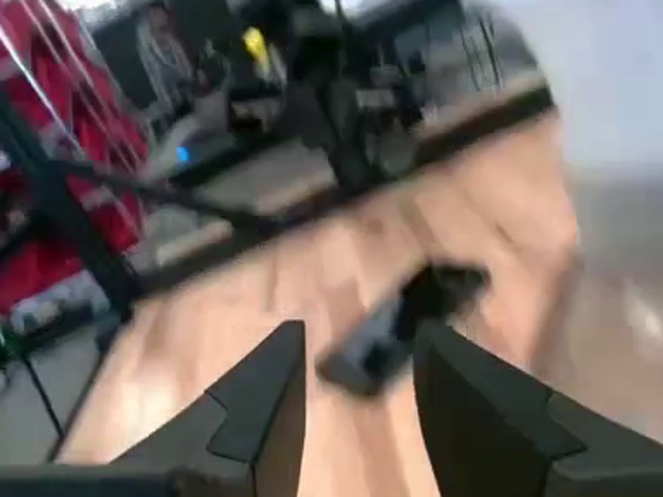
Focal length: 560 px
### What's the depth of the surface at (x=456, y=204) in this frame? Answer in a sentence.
The camera sees the surface at (x=456, y=204) at a depth of 59.5 centimetres.

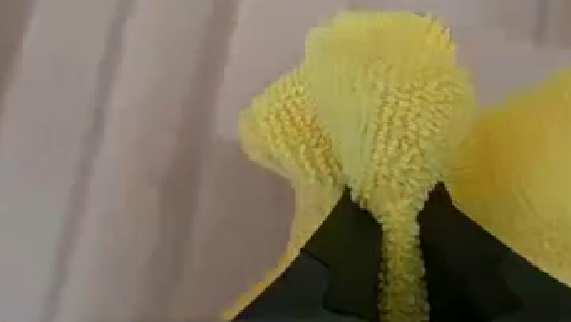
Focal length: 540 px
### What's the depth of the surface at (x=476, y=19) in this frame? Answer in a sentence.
The camera sees the surface at (x=476, y=19) at a depth of 20.9 centimetres.

